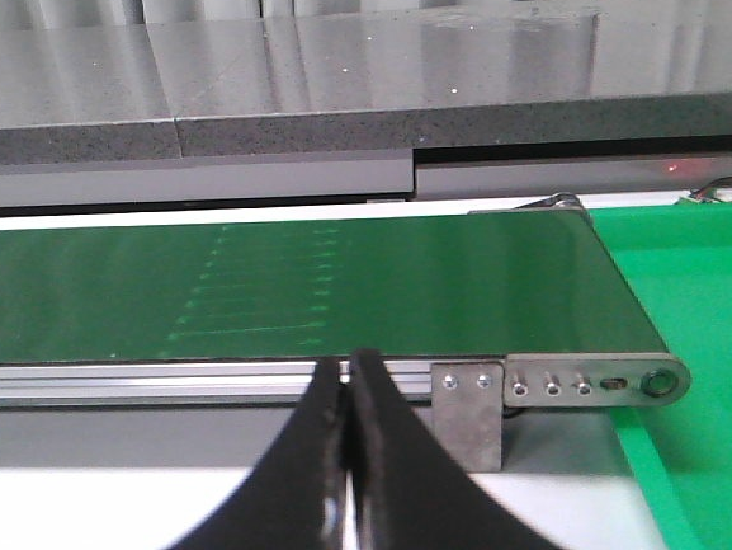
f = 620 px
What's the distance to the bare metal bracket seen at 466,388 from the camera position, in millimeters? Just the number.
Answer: 298
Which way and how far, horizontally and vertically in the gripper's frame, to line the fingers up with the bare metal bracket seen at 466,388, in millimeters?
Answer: right 55; down 104
